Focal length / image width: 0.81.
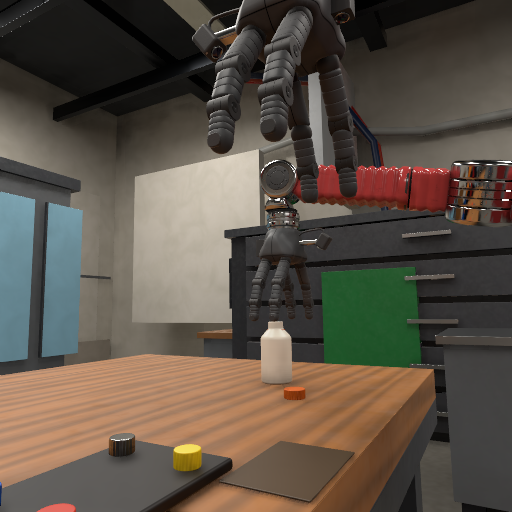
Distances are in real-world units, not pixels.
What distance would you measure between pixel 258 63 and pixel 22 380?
689.9cm

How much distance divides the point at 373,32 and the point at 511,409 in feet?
17.055

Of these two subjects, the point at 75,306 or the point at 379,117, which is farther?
the point at 379,117

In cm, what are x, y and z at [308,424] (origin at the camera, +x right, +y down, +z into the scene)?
(7.2, 23.0, 57.4)

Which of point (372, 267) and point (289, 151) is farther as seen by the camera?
point (289, 151)

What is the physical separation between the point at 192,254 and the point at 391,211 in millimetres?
3506

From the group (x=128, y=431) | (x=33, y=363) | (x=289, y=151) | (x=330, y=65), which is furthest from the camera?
(x=289, y=151)

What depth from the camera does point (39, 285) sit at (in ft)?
15.467

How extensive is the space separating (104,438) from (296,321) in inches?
127.47

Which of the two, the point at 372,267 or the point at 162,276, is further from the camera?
the point at 162,276

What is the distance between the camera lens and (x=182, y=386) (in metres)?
0.868

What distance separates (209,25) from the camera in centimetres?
36.8

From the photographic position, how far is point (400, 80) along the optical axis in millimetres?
5934

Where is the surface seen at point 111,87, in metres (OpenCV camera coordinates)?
(-2.318, -2.703, 6.727)

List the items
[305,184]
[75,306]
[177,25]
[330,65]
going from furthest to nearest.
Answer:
[177,25] → [75,306] → [305,184] → [330,65]

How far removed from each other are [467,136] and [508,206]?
560.4cm

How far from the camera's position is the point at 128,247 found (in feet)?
26.927

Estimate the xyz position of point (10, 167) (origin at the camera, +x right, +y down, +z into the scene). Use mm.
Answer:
(-2617, -943, 4470)

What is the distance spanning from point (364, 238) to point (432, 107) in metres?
3.256

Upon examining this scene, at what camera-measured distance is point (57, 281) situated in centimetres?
487.0

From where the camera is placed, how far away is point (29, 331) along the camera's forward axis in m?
4.573

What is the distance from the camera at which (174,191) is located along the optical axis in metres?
6.523

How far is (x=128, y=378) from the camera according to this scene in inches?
38.58
